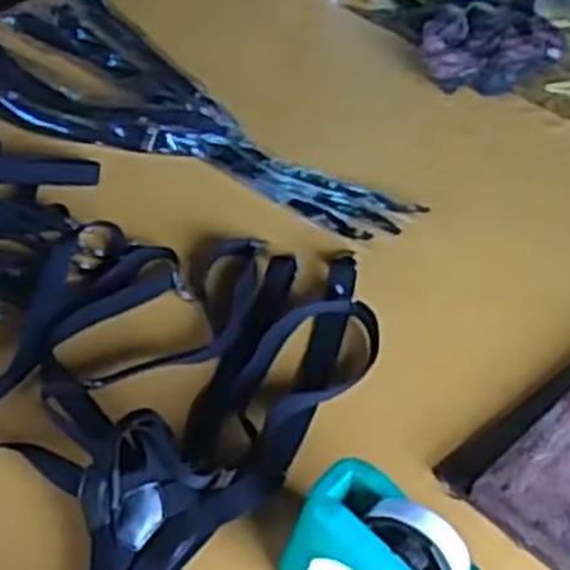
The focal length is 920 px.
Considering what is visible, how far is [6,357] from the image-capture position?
2.850 ft

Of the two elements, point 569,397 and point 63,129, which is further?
point 63,129

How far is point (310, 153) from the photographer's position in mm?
1106

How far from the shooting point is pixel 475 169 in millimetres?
1112

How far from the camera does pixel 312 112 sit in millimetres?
1158

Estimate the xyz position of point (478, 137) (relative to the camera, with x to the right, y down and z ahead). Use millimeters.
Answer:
(233, -178, 1169)

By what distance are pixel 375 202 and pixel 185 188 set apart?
216 millimetres

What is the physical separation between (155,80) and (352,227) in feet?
1.17

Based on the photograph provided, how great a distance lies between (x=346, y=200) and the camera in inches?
41.57

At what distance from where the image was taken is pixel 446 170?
1.10m

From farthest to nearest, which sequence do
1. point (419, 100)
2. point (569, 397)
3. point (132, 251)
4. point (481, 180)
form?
1. point (419, 100)
2. point (481, 180)
3. point (132, 251)
4. point (569, 397)

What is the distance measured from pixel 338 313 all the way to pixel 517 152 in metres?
0.36

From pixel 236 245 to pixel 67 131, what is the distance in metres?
0.28

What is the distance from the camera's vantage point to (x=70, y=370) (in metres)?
0.84

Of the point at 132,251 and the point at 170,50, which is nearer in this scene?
the point at 132,251

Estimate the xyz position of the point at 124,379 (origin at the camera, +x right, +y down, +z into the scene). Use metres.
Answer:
(-0.150, 0.088, 0.852)

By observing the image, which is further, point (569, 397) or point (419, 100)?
point (419, 100)

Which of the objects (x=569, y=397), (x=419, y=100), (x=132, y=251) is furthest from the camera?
(x=419, y=100)

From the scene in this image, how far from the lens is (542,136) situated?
118.5 cm

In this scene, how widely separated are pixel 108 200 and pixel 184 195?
0.285 ft

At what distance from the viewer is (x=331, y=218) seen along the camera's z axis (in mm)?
1038

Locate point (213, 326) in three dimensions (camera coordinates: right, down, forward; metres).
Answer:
(-0.071, 0.041, 0.912)

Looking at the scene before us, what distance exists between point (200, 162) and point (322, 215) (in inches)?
6.41
